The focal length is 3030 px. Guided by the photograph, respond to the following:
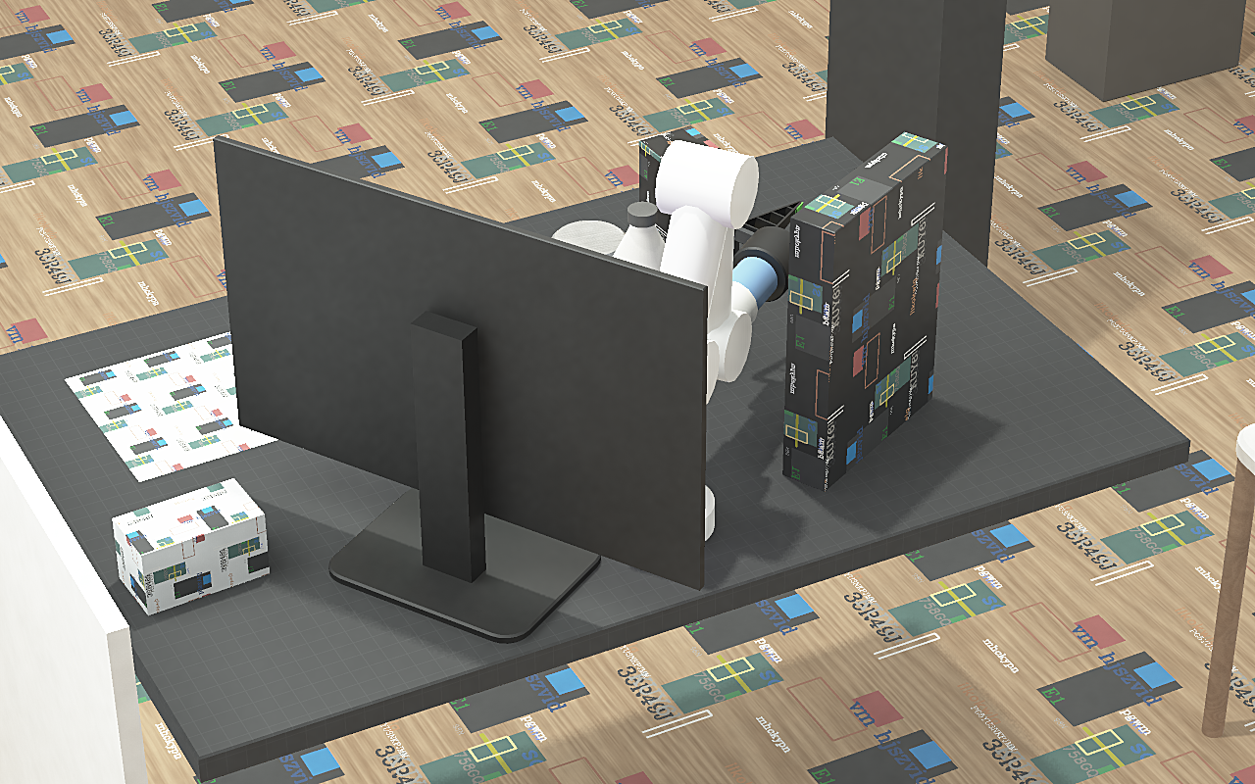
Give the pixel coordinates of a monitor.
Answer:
[468, 389]

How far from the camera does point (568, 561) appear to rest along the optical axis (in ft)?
9.369

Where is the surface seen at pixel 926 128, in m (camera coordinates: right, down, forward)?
(0.407, -0.359, 4.130)

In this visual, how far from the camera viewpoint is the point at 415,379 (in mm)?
2733

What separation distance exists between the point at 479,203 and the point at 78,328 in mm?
716

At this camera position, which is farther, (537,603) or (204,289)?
(204,289)

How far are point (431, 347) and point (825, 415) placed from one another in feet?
1.400

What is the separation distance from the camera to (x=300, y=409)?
287.4 centimetres

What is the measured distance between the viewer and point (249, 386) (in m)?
2.897

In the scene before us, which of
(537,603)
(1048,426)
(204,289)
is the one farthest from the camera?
(204,289)

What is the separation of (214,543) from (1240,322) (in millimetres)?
2330

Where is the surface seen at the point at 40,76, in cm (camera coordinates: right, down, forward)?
(-104.4, -56.1, 538.8)

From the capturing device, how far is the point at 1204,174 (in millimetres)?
5081

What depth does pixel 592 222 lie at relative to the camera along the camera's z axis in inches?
130.91

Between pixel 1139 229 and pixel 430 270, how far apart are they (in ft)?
8.077

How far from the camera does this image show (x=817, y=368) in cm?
289.2

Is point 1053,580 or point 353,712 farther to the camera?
point 1053,580

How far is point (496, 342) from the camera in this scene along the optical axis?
2.693 metres
